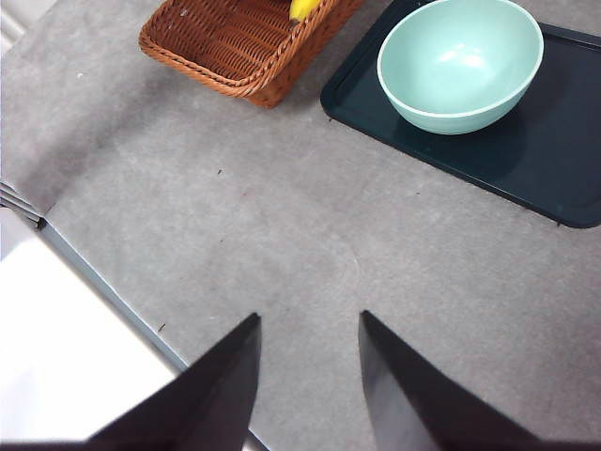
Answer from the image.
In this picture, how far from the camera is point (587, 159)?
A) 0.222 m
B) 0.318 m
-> B
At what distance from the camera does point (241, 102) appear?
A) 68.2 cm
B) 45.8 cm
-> B
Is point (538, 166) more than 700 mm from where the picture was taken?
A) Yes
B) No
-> B
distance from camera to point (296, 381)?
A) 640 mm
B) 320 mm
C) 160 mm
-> B
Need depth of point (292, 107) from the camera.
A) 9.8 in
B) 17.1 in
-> B
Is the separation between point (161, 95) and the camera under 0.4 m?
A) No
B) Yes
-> A
